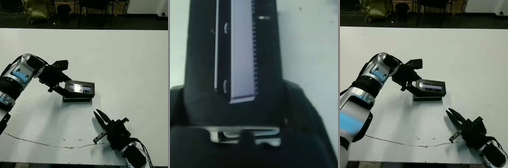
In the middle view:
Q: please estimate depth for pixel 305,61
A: 6.4 in
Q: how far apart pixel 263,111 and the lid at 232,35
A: 1.9 in
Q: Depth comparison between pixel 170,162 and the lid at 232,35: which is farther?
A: the lid at 232,35
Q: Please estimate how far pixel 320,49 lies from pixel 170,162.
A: 6.2 in
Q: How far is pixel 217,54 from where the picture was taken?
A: 3.8 in
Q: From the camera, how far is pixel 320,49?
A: 6.6 in
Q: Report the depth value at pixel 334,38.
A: 6.7 in
